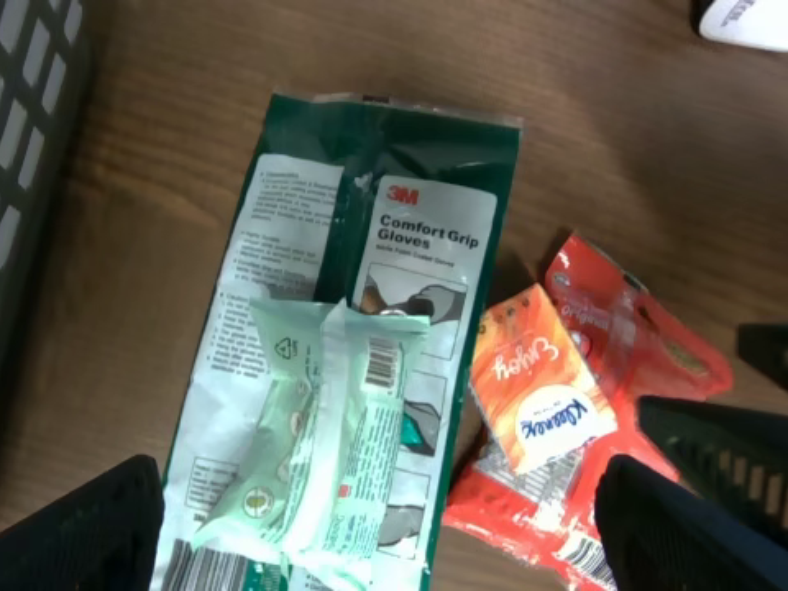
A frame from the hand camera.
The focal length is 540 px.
In the gripper's frame of reference, is the white barcode scanner at column 777, row 25 up or down from the jaws' axis, and how much? Answer: Just 3.1 in up.
How far across, left or right, is the white barcode scanner at column 777, row 25 from the jaws? Answer: Approximately 10.0 in to the right.
How far to the side of the end effector does the light green packet at column 299, row 509 lie? Answer: Estimate: 1.2 in to the left.
From the camera, how far is the white barcode scanner at column 777, row 25? Answer: Somewhere near 13.1 in.
